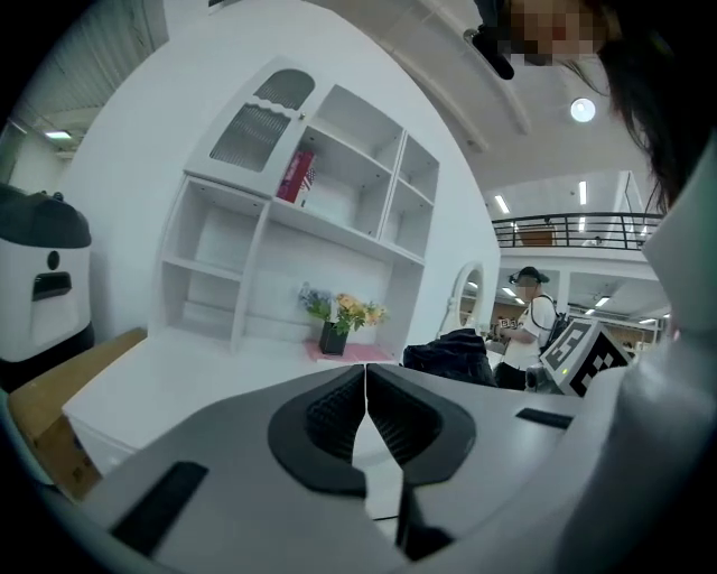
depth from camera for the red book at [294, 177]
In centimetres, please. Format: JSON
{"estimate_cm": 53.8}

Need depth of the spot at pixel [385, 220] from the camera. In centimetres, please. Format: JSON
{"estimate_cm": 66.1}

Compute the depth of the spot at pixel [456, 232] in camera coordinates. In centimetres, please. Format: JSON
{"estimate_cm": 134.0}

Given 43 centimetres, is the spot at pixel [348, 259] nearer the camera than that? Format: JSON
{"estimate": false}

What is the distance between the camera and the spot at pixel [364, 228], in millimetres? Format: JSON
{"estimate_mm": 742}

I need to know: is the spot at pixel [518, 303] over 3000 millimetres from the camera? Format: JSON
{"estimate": true}

